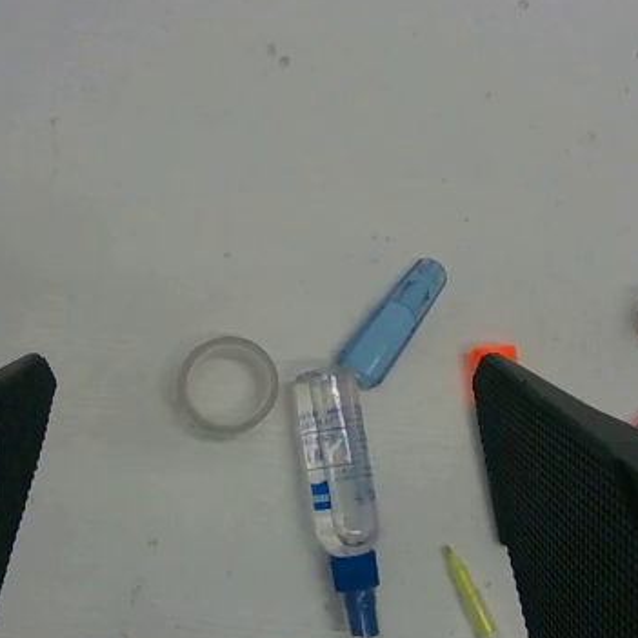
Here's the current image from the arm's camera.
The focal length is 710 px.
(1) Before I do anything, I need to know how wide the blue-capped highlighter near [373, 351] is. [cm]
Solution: 2.5 cm.
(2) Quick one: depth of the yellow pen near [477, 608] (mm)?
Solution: 358 mm.
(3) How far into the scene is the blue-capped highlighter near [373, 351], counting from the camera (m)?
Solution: 0.378 m.
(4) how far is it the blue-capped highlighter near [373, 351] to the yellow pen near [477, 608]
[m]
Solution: 0.140 m.
